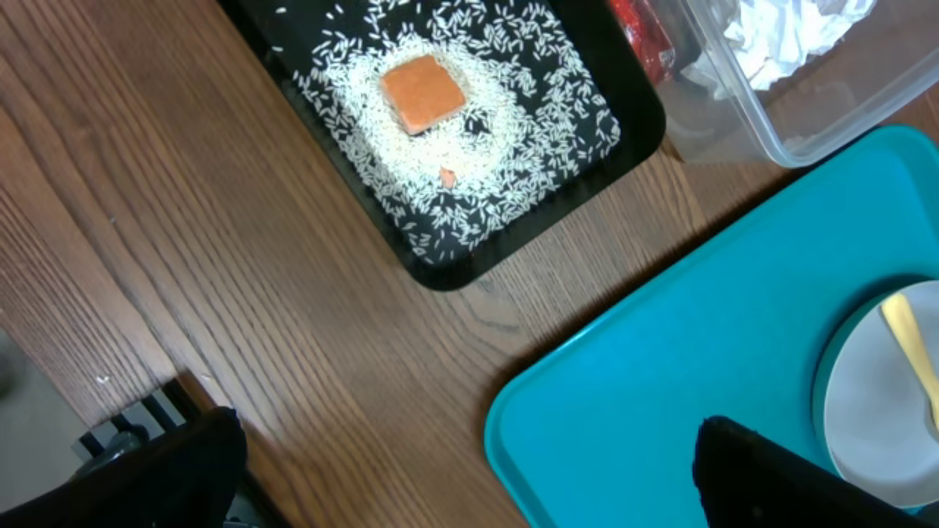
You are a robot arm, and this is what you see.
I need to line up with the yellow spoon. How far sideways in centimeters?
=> Right by 33.8 centimeters.
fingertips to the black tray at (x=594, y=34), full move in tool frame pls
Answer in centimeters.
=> Right by 7.8 centimeters, up by 7.2 centimeters, forward by 26.5 centimeters.
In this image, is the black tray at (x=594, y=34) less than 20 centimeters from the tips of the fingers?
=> No.
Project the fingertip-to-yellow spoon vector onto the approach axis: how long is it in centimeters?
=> Approximately 25.3 centimeters.
